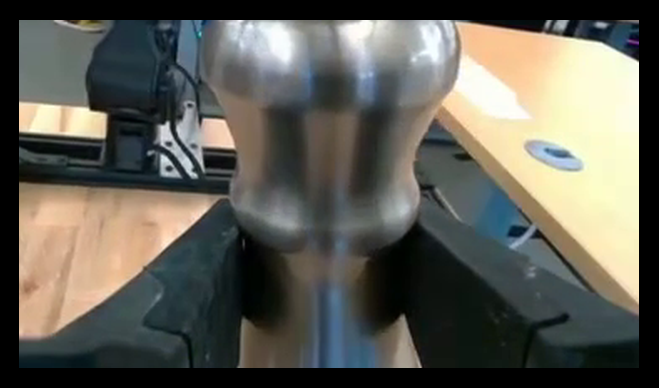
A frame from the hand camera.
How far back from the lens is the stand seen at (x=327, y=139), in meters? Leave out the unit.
0.075
